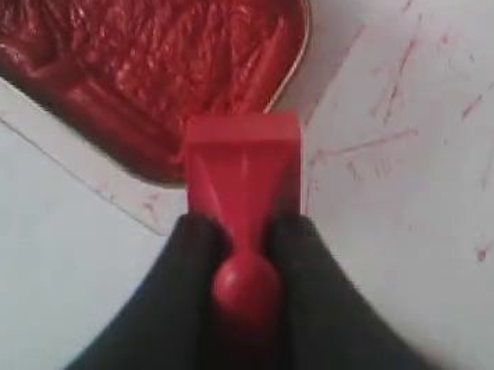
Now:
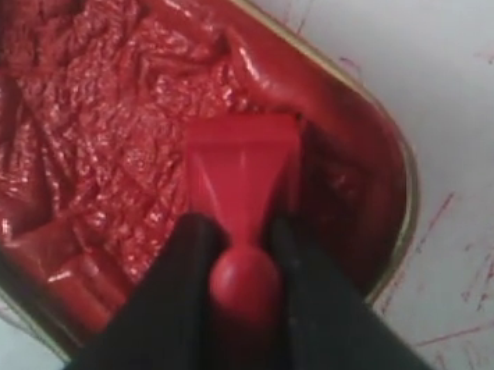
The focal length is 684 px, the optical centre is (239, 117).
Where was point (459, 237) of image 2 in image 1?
[368, 62]
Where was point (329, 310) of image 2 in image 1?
on the gripper
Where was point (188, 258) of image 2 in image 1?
on the gripper
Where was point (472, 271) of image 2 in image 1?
[378, 91]
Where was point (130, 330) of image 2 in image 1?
on the gripper
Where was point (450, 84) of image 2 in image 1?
out of view
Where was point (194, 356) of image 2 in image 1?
on the gripper
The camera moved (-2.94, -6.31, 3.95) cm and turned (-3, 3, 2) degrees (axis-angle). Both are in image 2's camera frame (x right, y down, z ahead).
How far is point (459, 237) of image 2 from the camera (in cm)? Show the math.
Same point in image 1: (368, 62)
Lens distortion: small
With the camera's turn undone = (368, 62) rotated by (3, -3, -2) degrees = (329, 23)
Parallax in y = 23 - 237 = -214 px
Pixels from centre = 23 - 117 = -94 px
Depth = (focal length * move down - pixels from centre * move ahead) / parallax = (684 * (-6.31) - (-94) * 3.95) / (-214) = (-4316.04 - (-371.3)) / (-214) = -3944.74 / (-214) = 18.4 cm
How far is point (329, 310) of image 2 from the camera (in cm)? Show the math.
Same point in image 1: it moves with the camera, so can't triangulate
Depth by eye: about 8.8 cm
